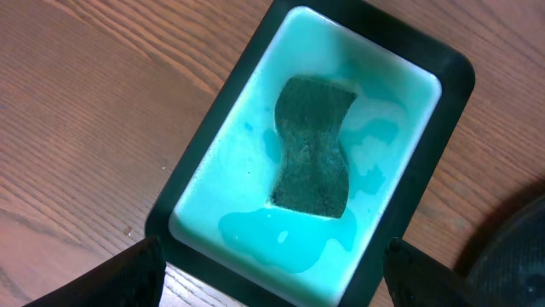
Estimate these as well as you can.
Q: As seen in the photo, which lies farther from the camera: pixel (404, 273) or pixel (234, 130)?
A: Pixel (234, 130).
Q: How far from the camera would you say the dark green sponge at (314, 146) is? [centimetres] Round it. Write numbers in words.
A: Twenty-three centimetres.
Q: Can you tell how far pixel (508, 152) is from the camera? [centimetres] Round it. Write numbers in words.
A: Twenty-seven centimetres.
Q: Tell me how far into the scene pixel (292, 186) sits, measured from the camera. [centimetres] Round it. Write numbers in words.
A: Twenty-three centimetres.
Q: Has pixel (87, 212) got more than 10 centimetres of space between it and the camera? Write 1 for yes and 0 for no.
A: 1
